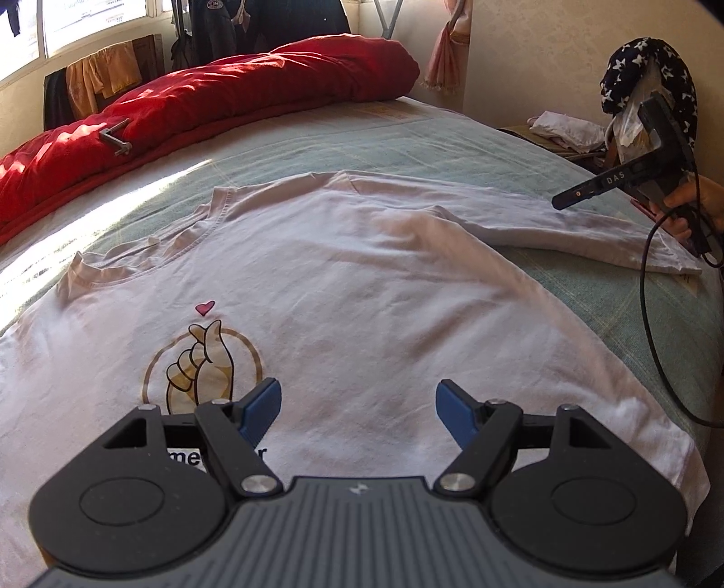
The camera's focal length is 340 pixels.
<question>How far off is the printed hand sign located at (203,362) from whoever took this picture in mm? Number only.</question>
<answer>191</answer>
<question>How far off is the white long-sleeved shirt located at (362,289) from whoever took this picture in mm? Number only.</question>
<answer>235</answer>
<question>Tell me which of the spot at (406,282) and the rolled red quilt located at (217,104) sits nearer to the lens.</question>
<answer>spot at (406,282)</answer>
